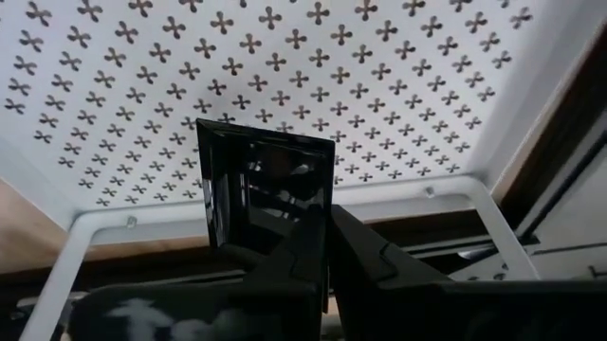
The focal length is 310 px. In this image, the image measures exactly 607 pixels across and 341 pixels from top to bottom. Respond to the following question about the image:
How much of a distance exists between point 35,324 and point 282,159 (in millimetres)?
140

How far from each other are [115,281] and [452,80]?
23.6cm

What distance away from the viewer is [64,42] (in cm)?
10.1

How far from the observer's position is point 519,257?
14.4 cm

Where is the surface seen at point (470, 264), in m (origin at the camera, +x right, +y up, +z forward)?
(0.118, -0.067, 0.215)

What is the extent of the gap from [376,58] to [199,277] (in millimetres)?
178

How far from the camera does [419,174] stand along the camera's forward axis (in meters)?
0.170

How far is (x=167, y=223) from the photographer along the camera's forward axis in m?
0.179

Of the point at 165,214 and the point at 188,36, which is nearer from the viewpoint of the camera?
the point at 188,36

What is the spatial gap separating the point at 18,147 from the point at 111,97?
53 millimetres

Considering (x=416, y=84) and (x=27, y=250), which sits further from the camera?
(x=27, y=250)

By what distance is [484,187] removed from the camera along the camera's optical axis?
0.169m

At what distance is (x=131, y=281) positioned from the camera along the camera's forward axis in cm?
20.9

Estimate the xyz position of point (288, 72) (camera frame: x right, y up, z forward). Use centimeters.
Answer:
(-0.5, 3.7, 11.7)

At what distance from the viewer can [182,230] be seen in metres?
0.180

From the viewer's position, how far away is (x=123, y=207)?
0.551ft

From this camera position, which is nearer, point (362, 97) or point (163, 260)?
point (362, 97)
